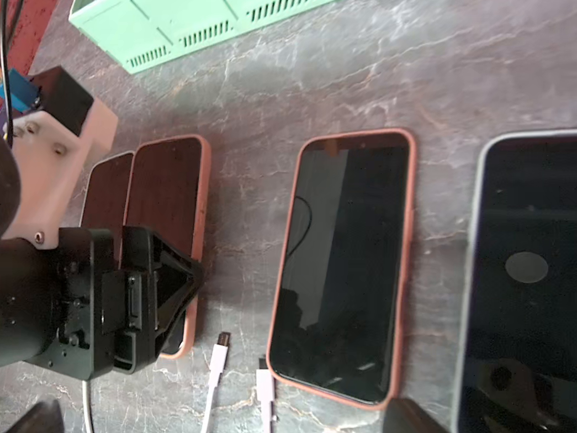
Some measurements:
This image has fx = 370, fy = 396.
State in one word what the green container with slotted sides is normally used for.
Storage
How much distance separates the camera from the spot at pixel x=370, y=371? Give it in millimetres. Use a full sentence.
The distance from the camera to the spot at pixel x=370, y=371 comes out to 210 millimetres.
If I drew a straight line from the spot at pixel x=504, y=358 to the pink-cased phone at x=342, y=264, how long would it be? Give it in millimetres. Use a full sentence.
The spot at pixel x=504, y=358 and the pink-cased phone at x=342, y=264 sit about 85 millimetres from each other.
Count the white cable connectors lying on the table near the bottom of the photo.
There are two white cable connectors.
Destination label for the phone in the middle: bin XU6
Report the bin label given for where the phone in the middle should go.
Bin XU6
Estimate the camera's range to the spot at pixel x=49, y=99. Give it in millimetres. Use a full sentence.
The distance between the lens and the spot at pixel x=49, y=99 is 182 millimetres.
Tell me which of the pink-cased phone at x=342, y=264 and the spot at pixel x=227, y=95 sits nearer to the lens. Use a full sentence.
For the pink-cased phone at x=342, y=264 versus the spot at pixel x=227, y=95, closer to the camera is the pink-cased phone at x=342, y=264.
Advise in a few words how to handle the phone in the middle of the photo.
Grip its edges gently, avoiding screen pressure.
